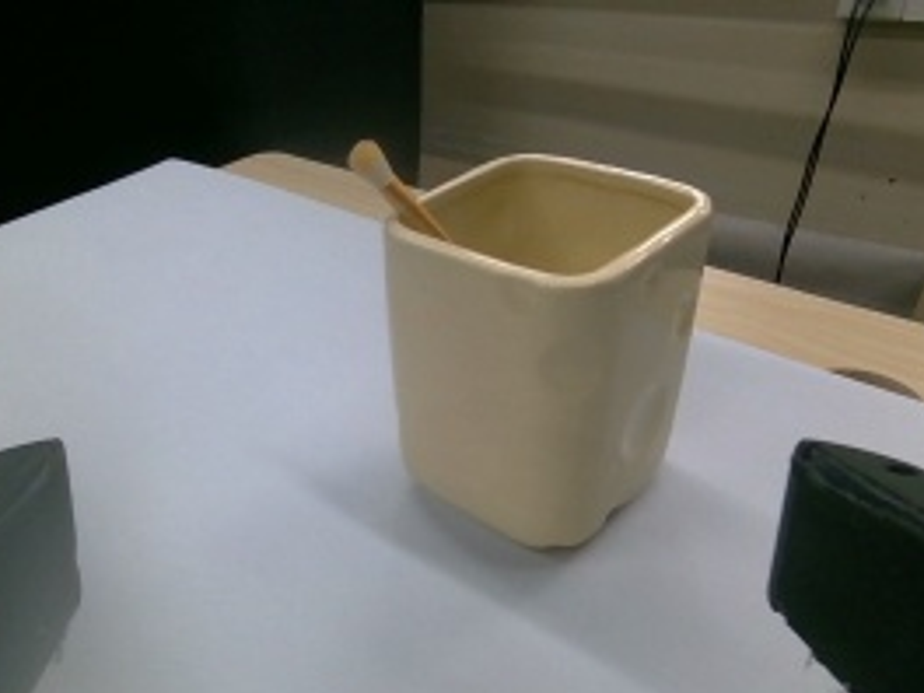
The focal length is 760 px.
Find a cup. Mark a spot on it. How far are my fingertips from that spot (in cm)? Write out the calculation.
Where the fingertips would meet: at (415, 461), depth ≈ 11.2 cm
Cup: at (544, 341), depth ≈ 21.0 cm
Forward = object depth - fingertip depth = 21.0 - 11.2 = 9.8 cm
Right of the fingertips ≈ 4.3 cm
Down from the fingertips ≈ -2.7 cm
Straight-line distance = √(forward² + right² + down²) = √(9.8² + 4.3² + (-2.7)²) = 11.0 cm
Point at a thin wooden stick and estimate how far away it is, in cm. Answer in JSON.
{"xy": [397, 194], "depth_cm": 23.5}
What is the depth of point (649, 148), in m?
1.41
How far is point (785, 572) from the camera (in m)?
0.09
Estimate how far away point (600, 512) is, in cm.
26.0
